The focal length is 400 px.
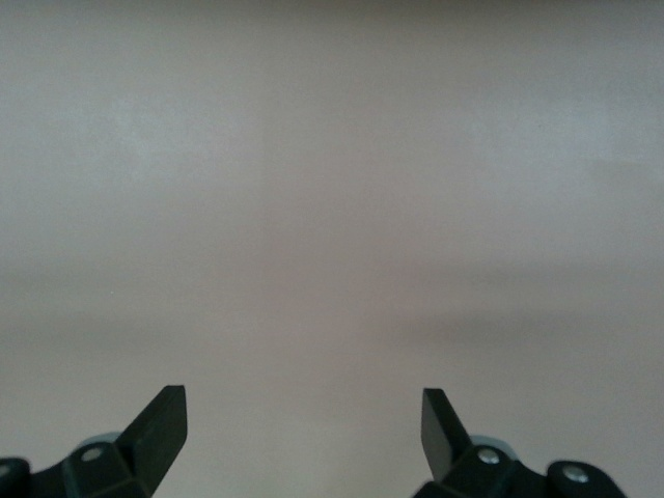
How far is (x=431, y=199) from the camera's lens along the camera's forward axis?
57.0cm

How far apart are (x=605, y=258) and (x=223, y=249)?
1.830 feet

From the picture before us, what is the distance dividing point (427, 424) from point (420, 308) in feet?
1.520

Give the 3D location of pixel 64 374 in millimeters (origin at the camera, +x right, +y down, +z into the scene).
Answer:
(-411, 188, 605)

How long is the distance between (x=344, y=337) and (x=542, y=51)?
484mm

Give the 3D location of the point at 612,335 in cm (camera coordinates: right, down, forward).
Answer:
(42.1, 12.9, 60.3)

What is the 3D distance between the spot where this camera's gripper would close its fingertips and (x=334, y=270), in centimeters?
42.2

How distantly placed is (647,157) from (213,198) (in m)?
0.617

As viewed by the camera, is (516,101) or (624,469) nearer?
(516,101)

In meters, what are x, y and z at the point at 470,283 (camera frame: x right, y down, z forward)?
(0.200, 0.049, 0.589)

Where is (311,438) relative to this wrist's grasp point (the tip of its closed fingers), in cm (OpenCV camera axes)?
(-2.5, 23.4, 46.2)

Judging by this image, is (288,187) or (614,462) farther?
(614,462)

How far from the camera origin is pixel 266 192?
0.566 meters

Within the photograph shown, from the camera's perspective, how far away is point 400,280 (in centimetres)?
58.8

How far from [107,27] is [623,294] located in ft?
2.689

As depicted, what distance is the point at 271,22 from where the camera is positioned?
0.530 metres

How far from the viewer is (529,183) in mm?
567

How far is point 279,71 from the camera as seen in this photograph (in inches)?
21.28

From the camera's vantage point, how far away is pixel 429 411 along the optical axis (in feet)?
0.449

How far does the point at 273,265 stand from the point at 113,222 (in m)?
0.236

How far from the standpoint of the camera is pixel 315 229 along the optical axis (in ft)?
1.887

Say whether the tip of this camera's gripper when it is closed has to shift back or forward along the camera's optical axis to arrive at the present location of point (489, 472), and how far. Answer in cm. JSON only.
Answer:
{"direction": "back", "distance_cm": 6.7}

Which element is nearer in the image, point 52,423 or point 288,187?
point 288,187

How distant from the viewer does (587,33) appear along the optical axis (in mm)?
536

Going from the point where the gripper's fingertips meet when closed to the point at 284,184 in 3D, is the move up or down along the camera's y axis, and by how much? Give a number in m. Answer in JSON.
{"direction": "up", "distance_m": 0.153}
